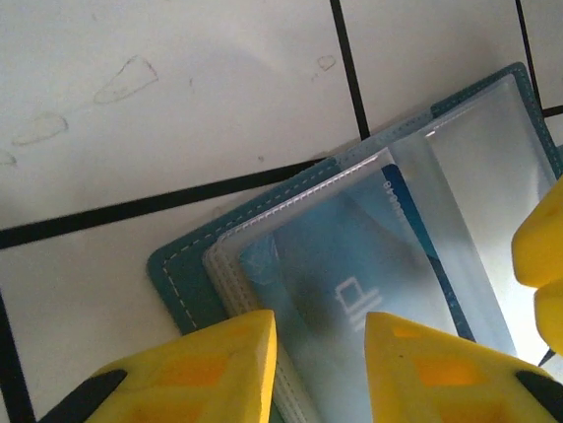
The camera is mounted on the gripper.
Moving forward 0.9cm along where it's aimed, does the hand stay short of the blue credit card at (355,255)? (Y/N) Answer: Y
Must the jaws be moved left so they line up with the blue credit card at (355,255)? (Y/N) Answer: N
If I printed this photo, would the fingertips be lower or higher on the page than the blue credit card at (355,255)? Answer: lower
